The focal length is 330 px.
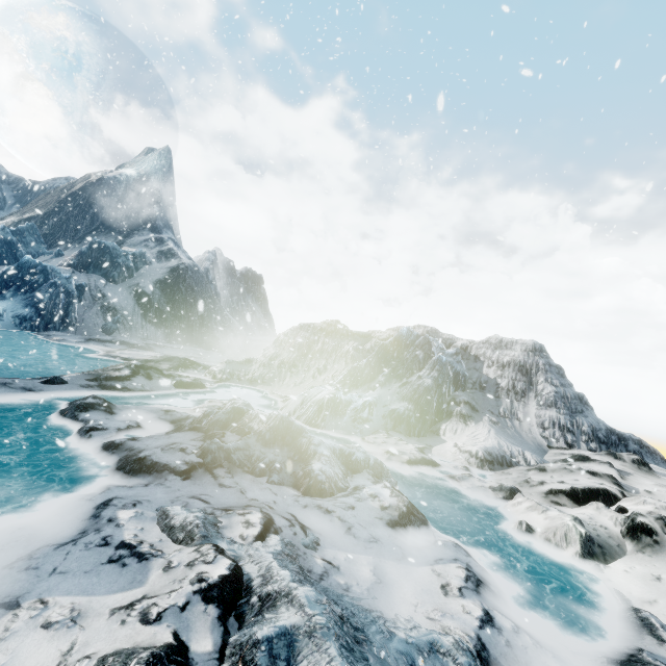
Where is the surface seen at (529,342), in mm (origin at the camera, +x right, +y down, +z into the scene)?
(10686, 539, 18141)

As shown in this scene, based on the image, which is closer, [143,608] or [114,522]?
[143,608]

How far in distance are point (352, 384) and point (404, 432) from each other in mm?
4266

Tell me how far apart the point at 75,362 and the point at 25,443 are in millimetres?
12588

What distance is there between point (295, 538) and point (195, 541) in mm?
1450

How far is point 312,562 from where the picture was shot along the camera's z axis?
4562mm

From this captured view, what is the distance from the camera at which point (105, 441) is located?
24.8 feet

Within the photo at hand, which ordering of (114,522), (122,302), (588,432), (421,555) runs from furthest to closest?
(122,302) → (588,432) → (421,555) → (114,522)

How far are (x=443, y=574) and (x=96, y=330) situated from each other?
35153mm

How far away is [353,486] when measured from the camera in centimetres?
746

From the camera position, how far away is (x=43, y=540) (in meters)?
4.20

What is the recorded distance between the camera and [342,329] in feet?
77.6

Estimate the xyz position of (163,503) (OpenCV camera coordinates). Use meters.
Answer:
(-2.70, 2.71, 5.31)

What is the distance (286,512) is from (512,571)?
4.19 m

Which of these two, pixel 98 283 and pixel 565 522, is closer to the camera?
pixel 565 522

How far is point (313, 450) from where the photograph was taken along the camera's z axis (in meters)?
7.81

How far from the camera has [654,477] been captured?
433 inches

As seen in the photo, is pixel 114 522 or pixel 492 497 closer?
pixel 114 522

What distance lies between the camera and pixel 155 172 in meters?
59.1

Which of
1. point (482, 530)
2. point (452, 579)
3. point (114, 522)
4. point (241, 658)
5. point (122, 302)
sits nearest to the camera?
point (241, 658)

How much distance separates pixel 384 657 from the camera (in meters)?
3.29

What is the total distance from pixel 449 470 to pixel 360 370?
7939mm

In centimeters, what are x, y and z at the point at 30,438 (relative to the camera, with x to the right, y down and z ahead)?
(-698, 244, 769)
